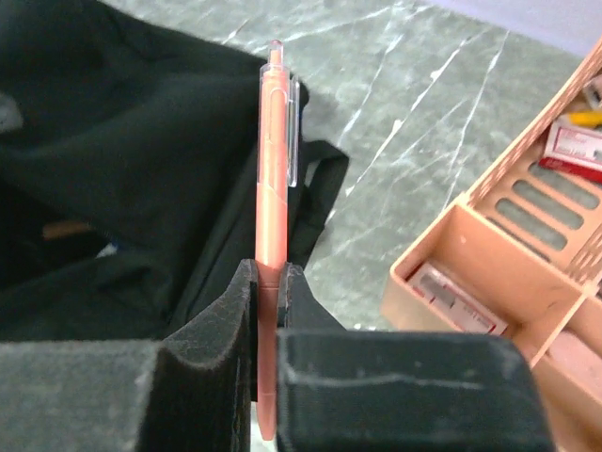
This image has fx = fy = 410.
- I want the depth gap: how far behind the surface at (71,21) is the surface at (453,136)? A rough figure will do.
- ~6 cm
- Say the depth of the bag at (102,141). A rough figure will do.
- ~26 cm
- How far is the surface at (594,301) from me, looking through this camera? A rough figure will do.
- ~21 cm
